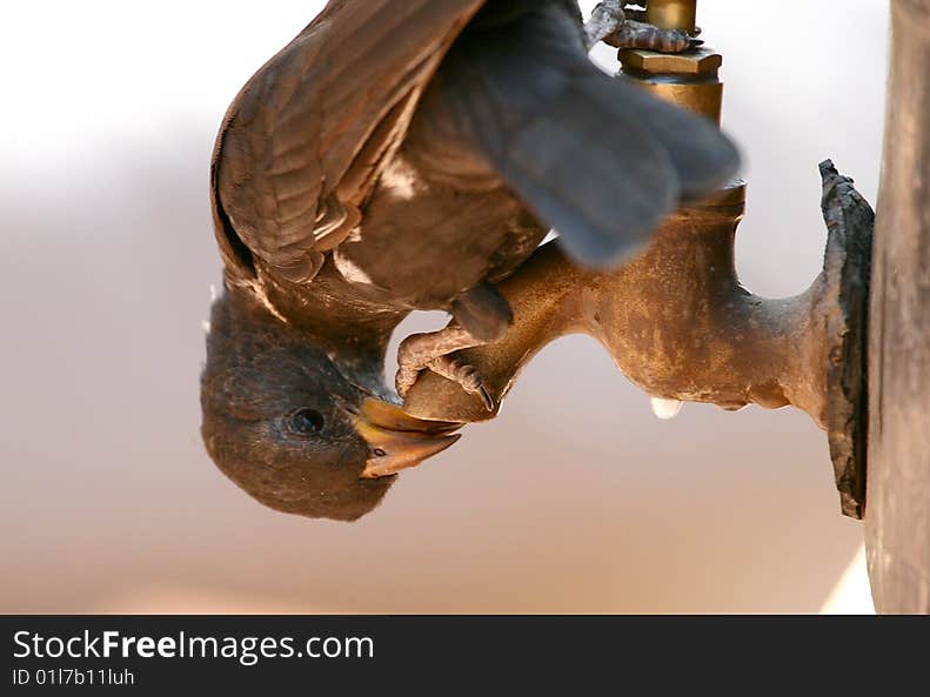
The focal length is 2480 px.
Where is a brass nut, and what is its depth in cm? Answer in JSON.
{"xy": [671, 61], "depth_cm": 50.8}
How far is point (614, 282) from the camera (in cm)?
52.8
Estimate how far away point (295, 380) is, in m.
0.593
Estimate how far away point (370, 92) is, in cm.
46.8
